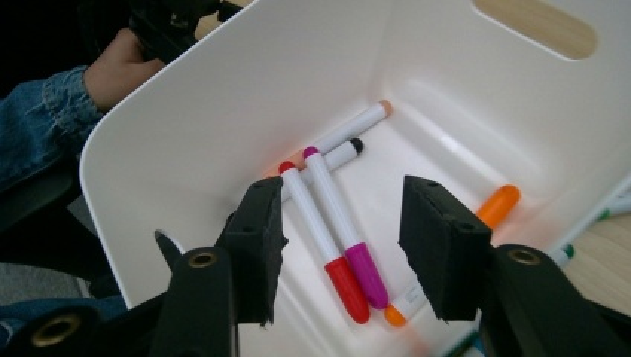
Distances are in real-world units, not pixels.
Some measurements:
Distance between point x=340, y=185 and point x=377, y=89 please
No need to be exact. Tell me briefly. roughly 95 millimetres
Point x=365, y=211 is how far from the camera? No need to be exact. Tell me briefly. Roughly 259 millimetres.
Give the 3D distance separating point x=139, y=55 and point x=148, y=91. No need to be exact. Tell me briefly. approx 176 millimetres
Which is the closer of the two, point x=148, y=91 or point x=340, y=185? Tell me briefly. Should be point x=148, y=91.
